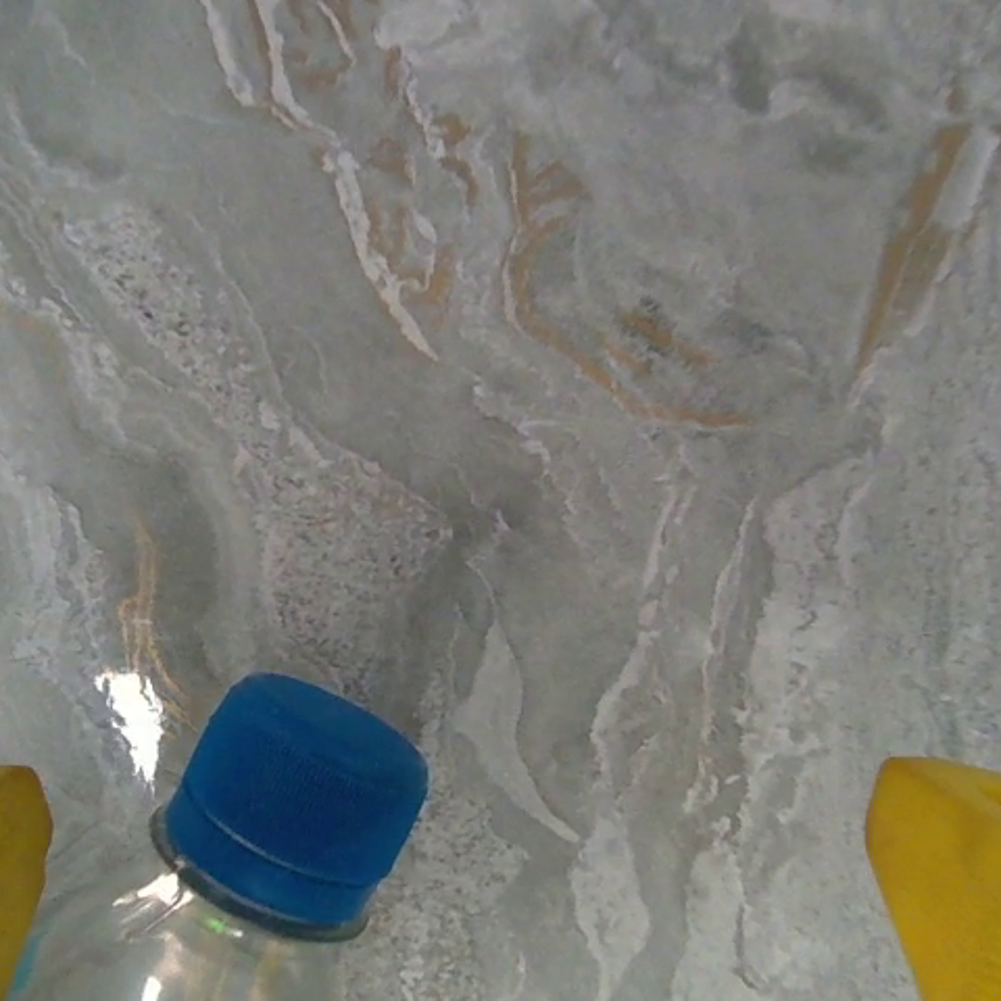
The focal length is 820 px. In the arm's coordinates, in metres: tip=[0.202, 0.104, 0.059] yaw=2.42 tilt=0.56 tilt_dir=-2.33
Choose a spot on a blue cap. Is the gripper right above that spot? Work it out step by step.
Blue cap: pixel (297, 803)
Where the gripper would land: (447, 740)
Gap right in the picture ≈ -0.018 m
Gap up in the picture ≈ 0.000 m
Picture right, in the arm's axes = (cos(yaw), sin(yaw)) = (cos(2.42), sin(2.42)) = (-0.751, 0.661)
Picture up, in the arm's axes = (-sin(yaw), cos(yaw)) = (-0.661, -0.751)
Move = gap right × picture right + gap up × picture up = -0.018 × (-0.751, 0.661) + 0.000 × (-0.661, -0.751) = (0.014, -0.012) m
Target = tip + move = (0.202, 0.104) + (0.014, -0.012) = (0.216, 0.092) m
Distance to move = √(0.014² + (-0.012)²) = 0.018 m
Lined up (within 0.02 m)? 0.018 < 0.02, so yes
